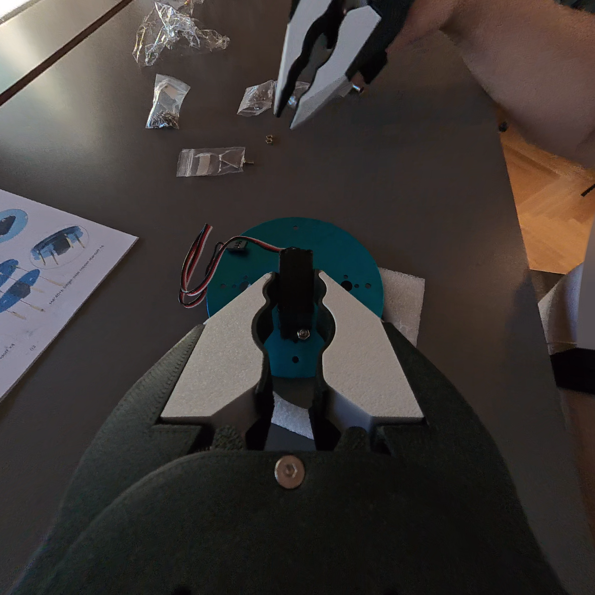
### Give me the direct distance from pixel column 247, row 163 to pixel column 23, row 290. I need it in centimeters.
About 21.4 cm apart.

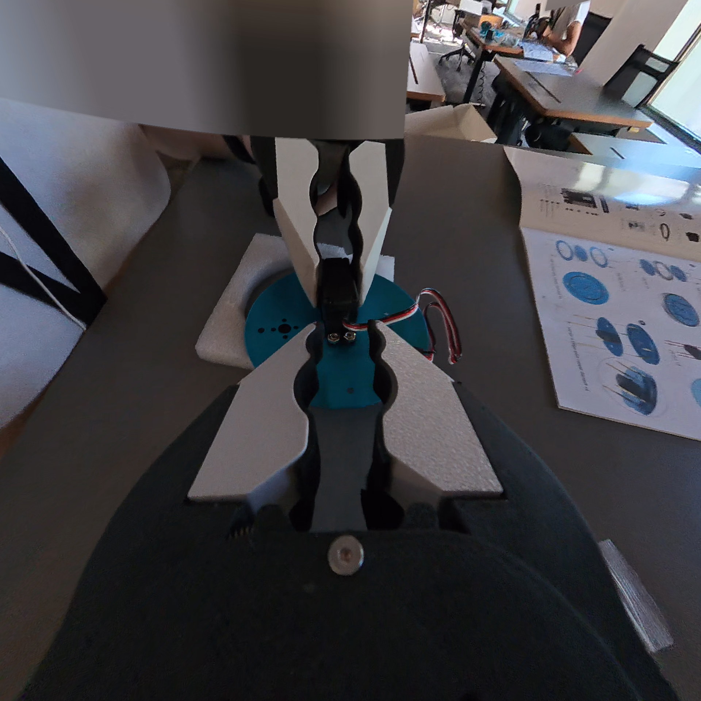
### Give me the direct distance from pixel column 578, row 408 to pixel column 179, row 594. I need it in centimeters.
About 23.3 cm apart.

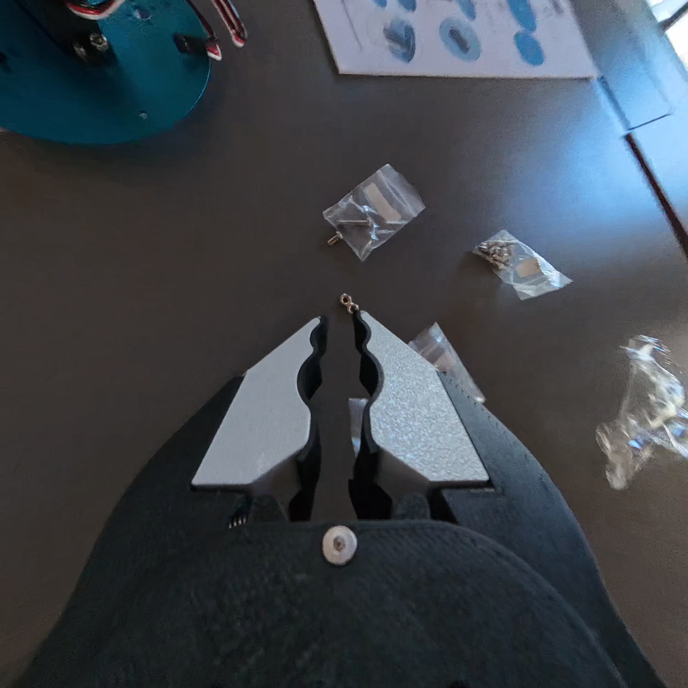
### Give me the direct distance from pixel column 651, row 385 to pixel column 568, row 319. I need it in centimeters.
About 7.9 cm apart.

